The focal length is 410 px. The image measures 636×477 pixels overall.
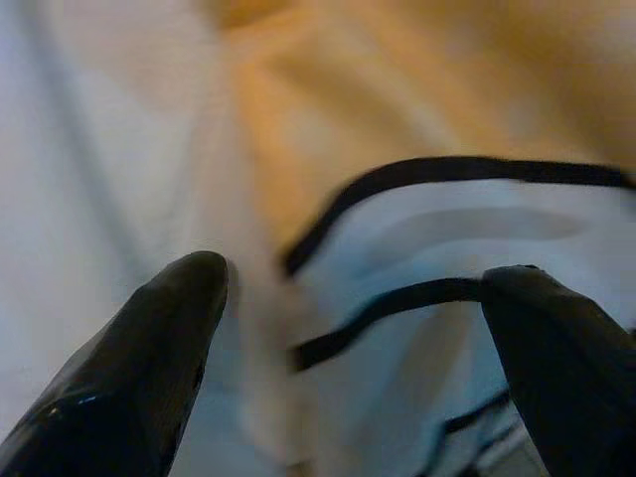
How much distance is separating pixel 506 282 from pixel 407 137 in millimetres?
42

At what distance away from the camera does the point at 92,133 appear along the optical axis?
9.4cm

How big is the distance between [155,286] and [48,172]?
4.2cm

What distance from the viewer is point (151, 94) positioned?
3.78 inches

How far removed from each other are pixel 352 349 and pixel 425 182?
0.05 m

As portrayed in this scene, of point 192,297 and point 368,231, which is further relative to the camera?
point 368,231

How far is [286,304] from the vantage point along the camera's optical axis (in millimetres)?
108

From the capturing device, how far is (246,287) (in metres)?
0.11

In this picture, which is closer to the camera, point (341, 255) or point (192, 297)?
point (192, 297)

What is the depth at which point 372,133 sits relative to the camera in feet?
0.33

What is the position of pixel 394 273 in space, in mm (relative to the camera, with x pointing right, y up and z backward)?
(19, -10, -107)

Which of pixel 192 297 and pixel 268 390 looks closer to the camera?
pixel 192 297

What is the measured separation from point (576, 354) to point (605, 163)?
0.217 ft

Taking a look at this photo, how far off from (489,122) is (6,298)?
0.415ft

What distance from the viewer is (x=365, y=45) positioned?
0.327 feet

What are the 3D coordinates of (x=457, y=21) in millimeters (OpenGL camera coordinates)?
(32, 52, -96)

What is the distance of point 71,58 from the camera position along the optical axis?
92mm

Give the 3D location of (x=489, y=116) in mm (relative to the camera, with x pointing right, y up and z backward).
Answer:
(43, 31, -104)

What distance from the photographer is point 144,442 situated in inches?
2.40

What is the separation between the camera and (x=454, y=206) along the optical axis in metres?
0.11

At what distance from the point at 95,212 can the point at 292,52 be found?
0.06m
